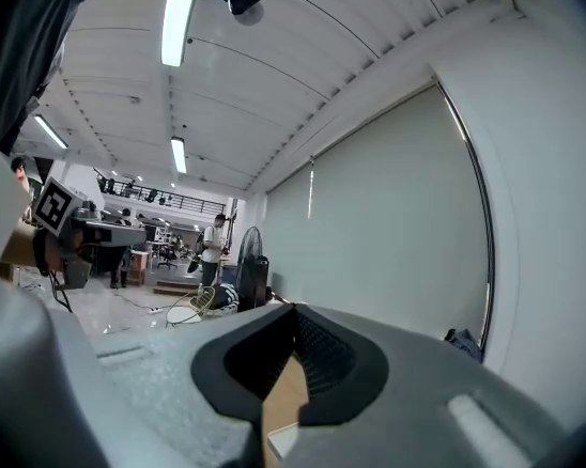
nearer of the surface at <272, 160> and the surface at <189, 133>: surface at <189, 133>
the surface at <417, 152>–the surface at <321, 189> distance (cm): 116
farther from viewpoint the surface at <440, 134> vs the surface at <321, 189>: surface at <321, 189>
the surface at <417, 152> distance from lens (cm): 97
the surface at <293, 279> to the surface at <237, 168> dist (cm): 250
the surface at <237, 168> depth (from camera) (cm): 316
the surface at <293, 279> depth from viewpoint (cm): 221
